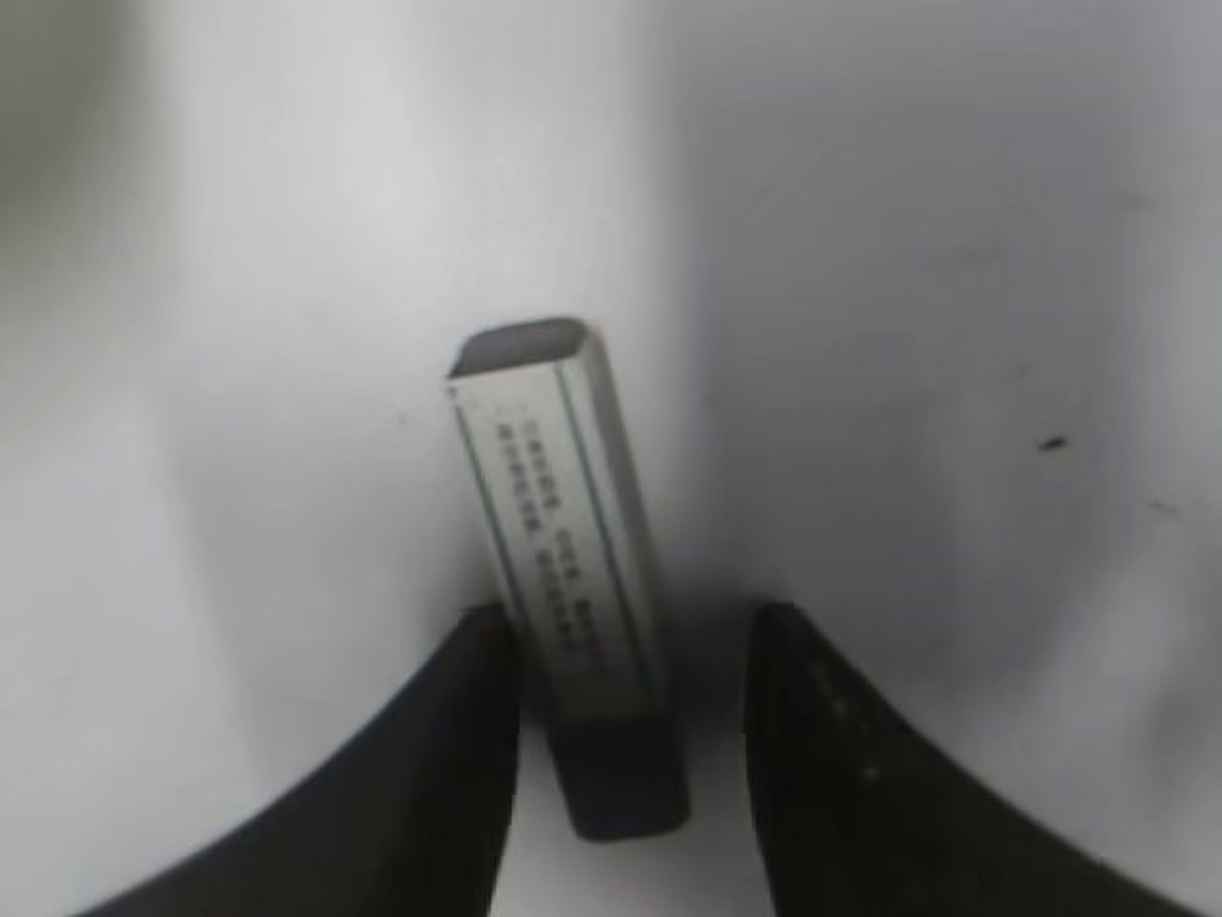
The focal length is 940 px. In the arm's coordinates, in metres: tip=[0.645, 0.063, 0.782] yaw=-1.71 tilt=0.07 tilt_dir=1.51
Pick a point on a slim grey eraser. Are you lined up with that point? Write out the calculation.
Slim grey eraser: pixel (568, 556)
Spot straight below the gripper: (629, 670)
Offset right in the image ≈ -0.007 m
Offset up in the image ≈ 0.020 m
Image right, in the arm's axes = (cos(yaw), sin(yaw)) = (cos(-1.71), sin(-1.71)) = (-0.139, -0.990)
Image up, in the arm's axes = (-sin(yaw), cos(yaw)) = (0.990, -0.139)
Move = offset right × image right + offset up × image up = -0.007 × (-0.139, -0.990) + 0.020 × (0.990, -0.139) = (0.021, 0.004) m
Goal = tip + move = (0.645, 0.063) + (0.021, 0.004) = (0.666, 0.067) m
Length of the move = √(0.021² + 0.004²) = 0.021 m
Lined up (within 0.02 m)? 0.021 ≥ 0.02, so no
